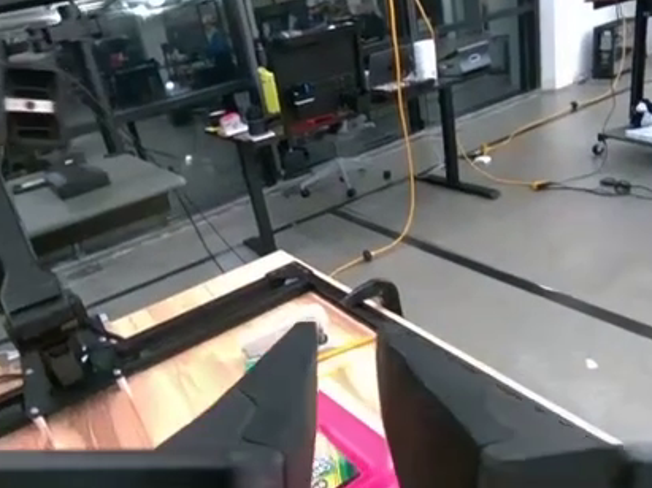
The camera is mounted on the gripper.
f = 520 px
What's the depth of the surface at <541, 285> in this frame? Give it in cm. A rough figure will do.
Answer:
~231 cm
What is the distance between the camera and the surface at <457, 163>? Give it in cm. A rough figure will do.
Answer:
~365 cm
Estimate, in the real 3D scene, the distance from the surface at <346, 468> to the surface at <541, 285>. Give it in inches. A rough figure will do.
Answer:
~81 in
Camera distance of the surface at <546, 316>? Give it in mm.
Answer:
~2110 mm
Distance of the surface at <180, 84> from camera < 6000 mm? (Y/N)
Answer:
Y
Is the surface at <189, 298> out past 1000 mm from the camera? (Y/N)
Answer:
N
